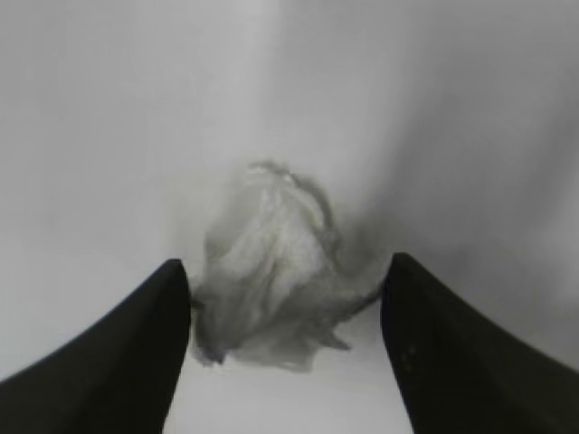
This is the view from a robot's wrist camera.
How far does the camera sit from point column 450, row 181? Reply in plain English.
Somewhere near 12 centimeters.

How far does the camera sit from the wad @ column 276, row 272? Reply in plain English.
Somewhere near 12 centimeters.

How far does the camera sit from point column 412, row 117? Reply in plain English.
Somewhere near 12 centimeters.

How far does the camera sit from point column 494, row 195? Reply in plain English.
Somewhere near 12 centimeters.

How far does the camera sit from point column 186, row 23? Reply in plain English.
Somewhere near 11 centimeters.

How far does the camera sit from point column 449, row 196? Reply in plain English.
Somewhere near 12 centimeters.

